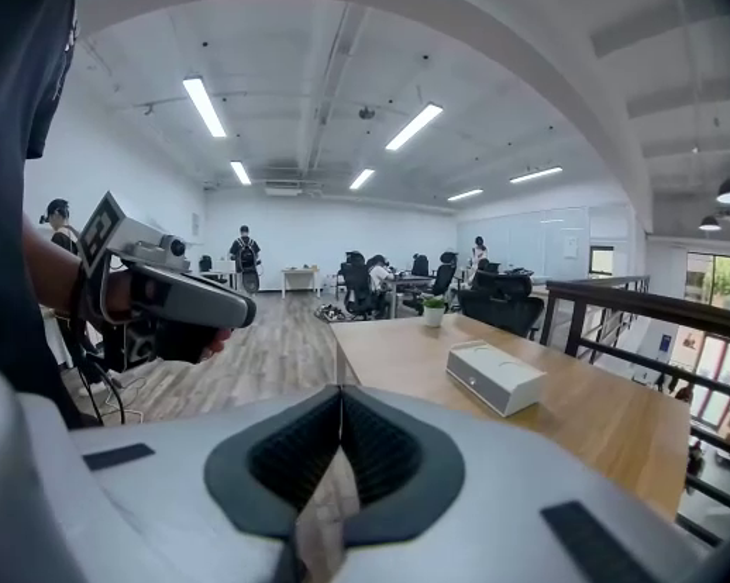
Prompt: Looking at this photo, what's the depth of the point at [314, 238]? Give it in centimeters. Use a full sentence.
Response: The distance between the lens and the point at [314, 238] is 552.1 cm.

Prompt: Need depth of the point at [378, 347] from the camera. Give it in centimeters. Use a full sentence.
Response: Along the camera's viewing axis, the point at [378, 347] is 84.4 cm out.

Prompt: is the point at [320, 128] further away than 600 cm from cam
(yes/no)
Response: No.

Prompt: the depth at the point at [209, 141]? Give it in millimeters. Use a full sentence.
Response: The distance between the lens and the point at [209, 141] is 2932 mm.

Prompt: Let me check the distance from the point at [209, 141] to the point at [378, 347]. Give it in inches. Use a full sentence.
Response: The distance of the point at [209, 141] from the point at [378, 347] is about 191.1 in.

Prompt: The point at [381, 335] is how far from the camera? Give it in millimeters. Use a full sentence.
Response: From where the picture was taken, the point at [381, 335] is about 961 mm away.

